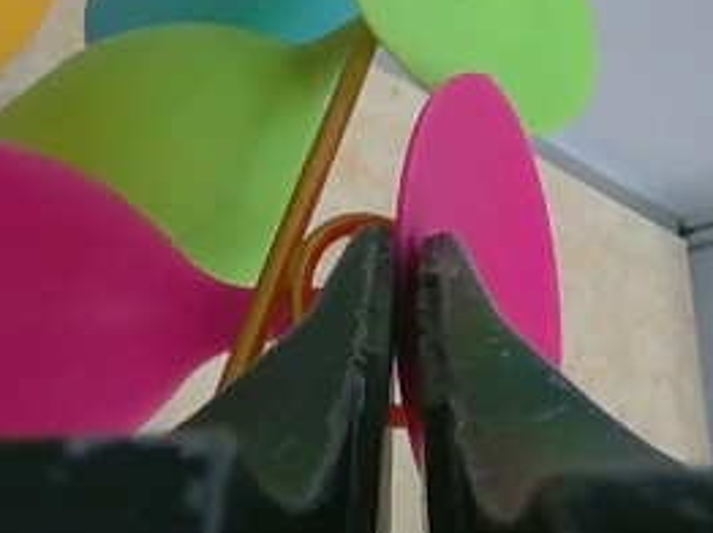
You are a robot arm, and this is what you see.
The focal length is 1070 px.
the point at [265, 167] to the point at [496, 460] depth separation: 17.6 centimetres
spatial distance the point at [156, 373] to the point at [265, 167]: 7.2 centimetres
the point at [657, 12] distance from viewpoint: 75.0 centimetres
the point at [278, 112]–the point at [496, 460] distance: 18.1 centimetres
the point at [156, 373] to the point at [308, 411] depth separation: 10.6 centimetres
